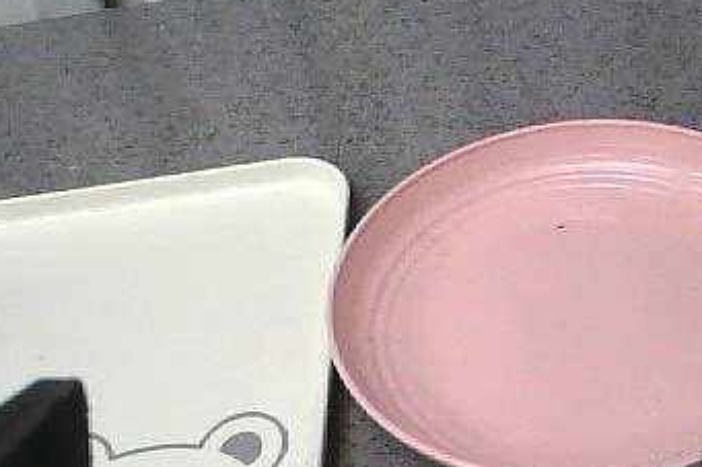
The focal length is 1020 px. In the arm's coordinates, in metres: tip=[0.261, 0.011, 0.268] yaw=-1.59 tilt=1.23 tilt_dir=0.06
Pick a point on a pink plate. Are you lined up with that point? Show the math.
Pink plate: pixel (563, 305)
Going straight down, the gripper lands: below the image
Offset right in the image ≈ 0.019 m
Offset up in the image ≈ 0.218 m
Image right, in the arm's axes = (cos(yaw), sin(yaw)) = (cos(-1.59), sin(-1.59)) = (-0.019, -1.000)
Image up, in the arm's axes = (-sin(yaw), cos(yaw)) = (1.000, -0.019)
Move = offset right * image right + offset up * image up = 0.019 * (-0.019, -1.000) + 0.218 * (1.000, -0.019) = (0.218, -0.023) m
New position = tip + move = (0.261, 0.011) + (0.218, -0.023) = (0.479, -0.012) m
Distance to move = sqrt(0.218^2 + (-0.023)^2) = 0.219 m
Lined up (within 0.02 m)? 0.219 >= 0.02, so no
